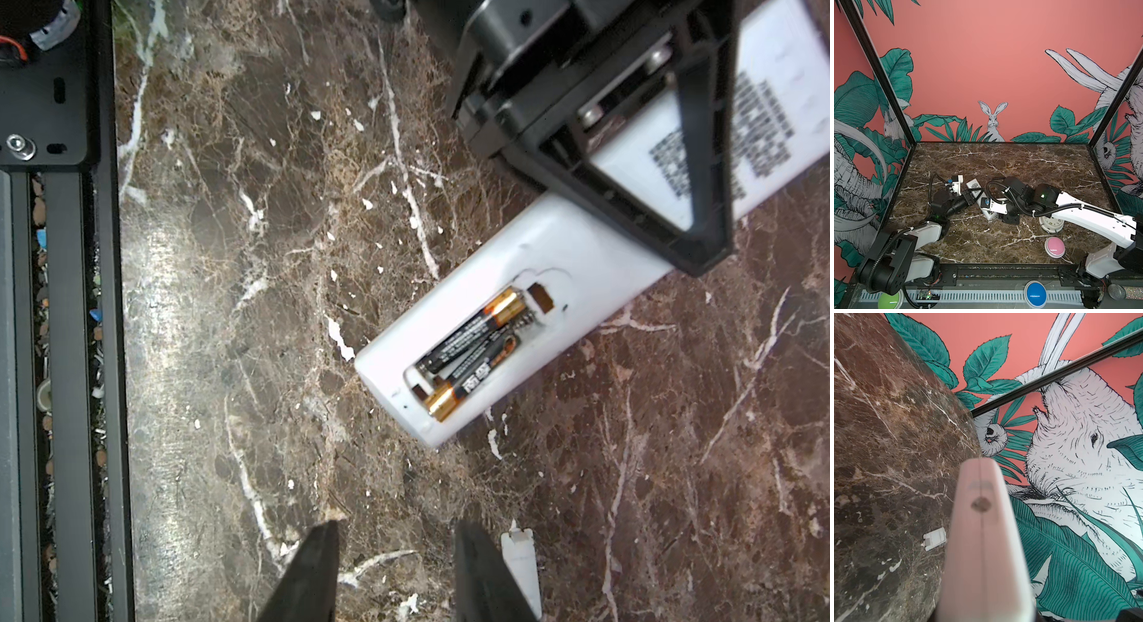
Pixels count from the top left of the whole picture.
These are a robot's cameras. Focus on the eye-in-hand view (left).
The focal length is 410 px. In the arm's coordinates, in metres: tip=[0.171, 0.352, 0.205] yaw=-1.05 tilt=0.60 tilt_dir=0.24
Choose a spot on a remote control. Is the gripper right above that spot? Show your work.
Remote control: pixel (509, 316)
Where the gripper would land: (336, 424)
Error right in the picture ≈ 0.052 m
Error up in the picture ≈ 0.056 m
Picture right, in the arm's axes = (cos(yaw), sin(yaw)) = (cos(-1.05), sin(-1.05)) = (0.498, -0.867)
Picture up, in the arm's axes = (-sin(yaw), cos(yaw)) = (0.867, 0.498)
Move = error right × picture right + error up × picture up = 0.052 × (0.498, -0.867) + 0.056 × (0.867, 0.498) = (0.074, -0.017) m
Target = tip + move = (0.171, 0.352) + (0.074, -0.017) = (0.245, 0.335) m
Distance to move = √(0.074² + (-0.017)²) = 0.076 m
Lined up (within 0.02 m)? 0.076 ≥ 0.02, so no
